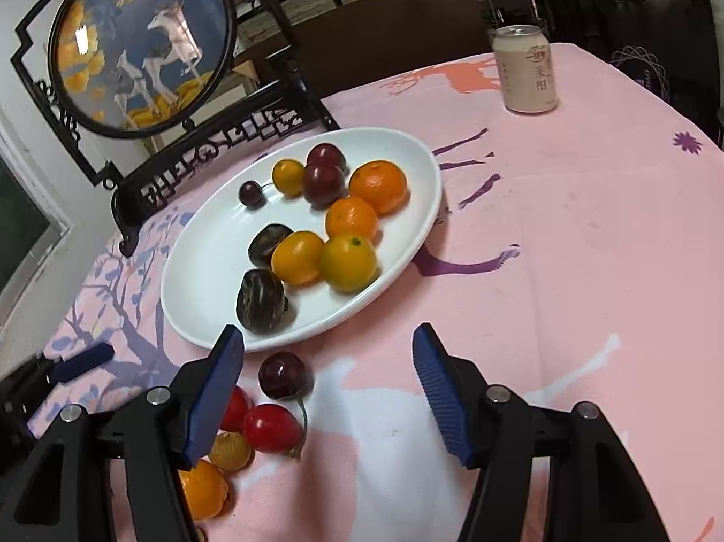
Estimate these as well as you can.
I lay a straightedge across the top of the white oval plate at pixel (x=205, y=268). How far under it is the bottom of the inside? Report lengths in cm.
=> roughly 3 centimetres
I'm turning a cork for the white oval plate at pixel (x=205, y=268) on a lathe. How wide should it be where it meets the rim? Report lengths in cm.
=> roughly 25 centimetres
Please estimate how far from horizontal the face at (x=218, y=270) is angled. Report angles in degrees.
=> roughly 7°
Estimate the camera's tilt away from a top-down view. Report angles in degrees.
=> roughly 45°
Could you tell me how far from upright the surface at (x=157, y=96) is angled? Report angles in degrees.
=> roughly 2°
